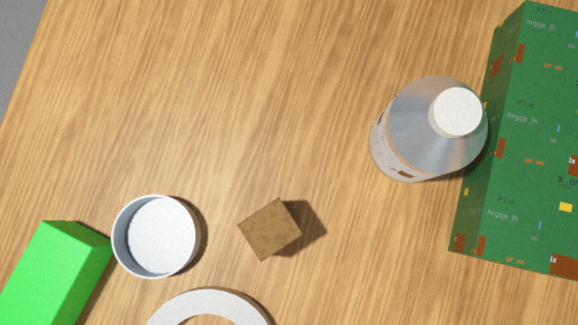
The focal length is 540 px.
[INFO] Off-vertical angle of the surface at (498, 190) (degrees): 90°
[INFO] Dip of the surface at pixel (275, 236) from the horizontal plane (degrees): 0°
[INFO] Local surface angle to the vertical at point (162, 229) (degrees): 90°
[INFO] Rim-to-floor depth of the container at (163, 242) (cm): 2.9 cm
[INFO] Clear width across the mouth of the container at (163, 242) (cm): 6.5 cm
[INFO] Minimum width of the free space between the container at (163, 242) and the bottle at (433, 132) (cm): 15.9 cm
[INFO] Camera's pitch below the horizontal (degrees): 84°
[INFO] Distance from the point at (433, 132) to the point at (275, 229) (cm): 12.8 cm
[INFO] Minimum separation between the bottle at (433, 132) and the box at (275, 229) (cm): 8.6 cm
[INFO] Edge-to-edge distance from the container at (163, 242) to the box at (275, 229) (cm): 3.9 cm
